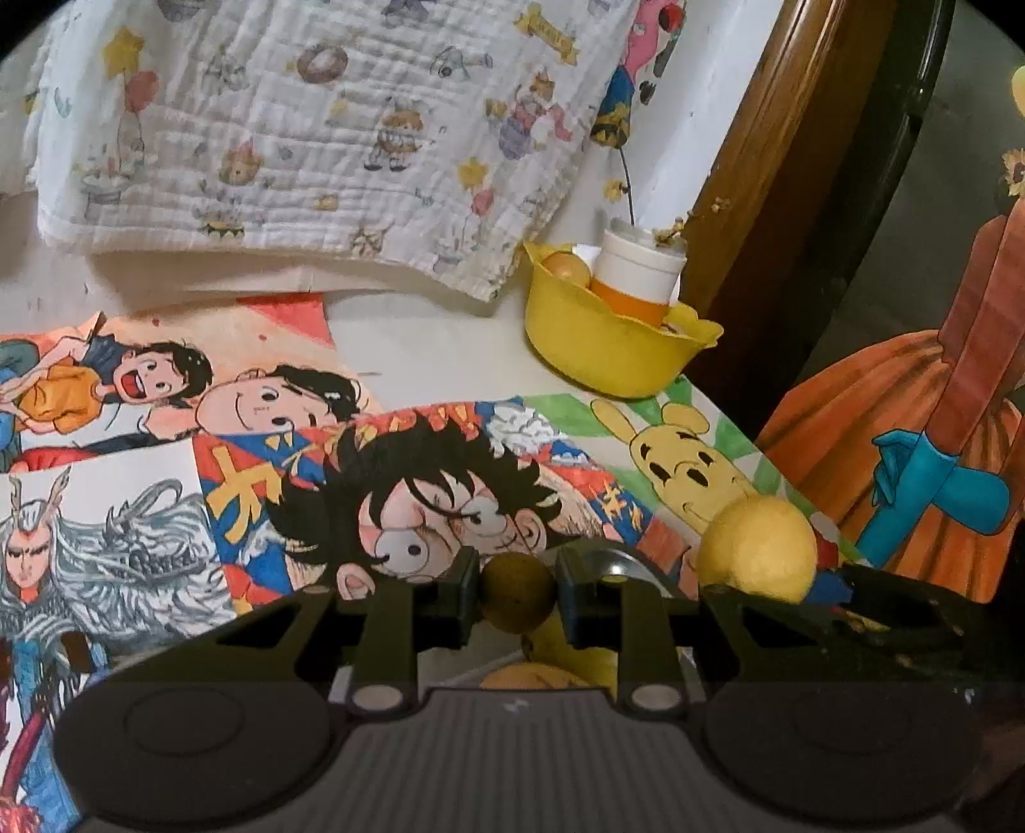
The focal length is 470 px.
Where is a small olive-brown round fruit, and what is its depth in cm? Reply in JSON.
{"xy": [517, 585], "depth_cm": 13.4}
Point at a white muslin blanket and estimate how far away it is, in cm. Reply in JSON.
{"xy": [421, 134], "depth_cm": 31.1}
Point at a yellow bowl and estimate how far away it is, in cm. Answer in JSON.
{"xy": [614, 354], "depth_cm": 41.1}
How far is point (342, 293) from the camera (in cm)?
39.6
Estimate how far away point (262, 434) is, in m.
0.259
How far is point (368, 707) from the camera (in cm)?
5.6
